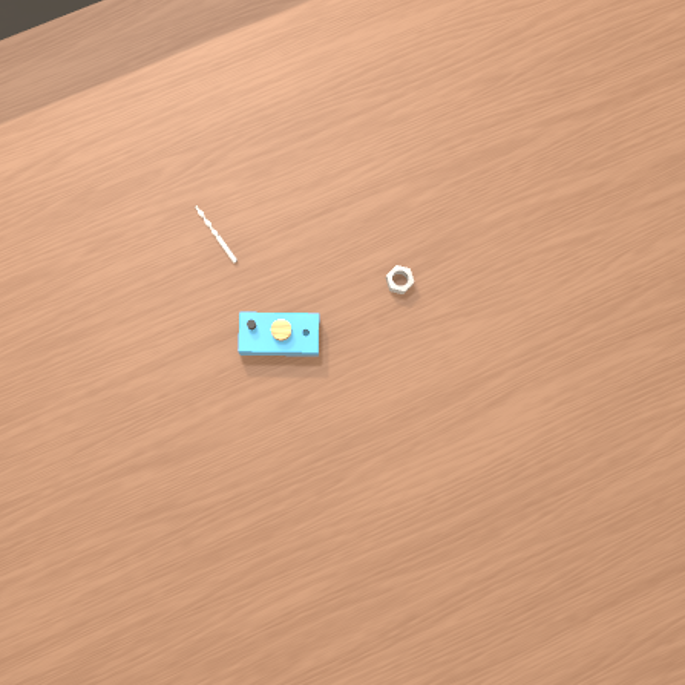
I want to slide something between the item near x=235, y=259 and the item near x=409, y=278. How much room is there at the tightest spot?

0.12 meters

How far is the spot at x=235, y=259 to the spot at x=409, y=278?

0.14 meters

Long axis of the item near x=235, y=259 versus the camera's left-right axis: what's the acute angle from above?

54°

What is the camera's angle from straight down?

11°

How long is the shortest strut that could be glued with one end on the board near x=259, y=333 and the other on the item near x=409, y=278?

0.06 meters

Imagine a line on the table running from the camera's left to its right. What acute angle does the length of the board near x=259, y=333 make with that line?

1°

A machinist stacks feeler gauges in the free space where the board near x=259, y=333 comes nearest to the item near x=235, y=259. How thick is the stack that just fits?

0.04 meters

